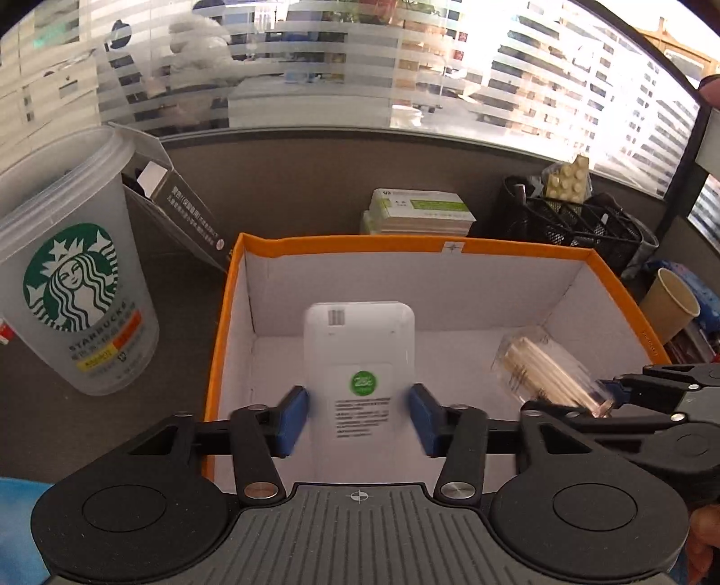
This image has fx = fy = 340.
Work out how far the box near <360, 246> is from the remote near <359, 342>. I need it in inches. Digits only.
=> 3.7
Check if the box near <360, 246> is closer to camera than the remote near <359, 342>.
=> Nope
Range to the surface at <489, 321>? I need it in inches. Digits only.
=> 11.7
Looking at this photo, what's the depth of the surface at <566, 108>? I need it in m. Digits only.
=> 0.279
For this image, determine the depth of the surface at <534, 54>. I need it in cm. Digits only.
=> 23.1
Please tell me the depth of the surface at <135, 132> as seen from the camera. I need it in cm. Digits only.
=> 14.9
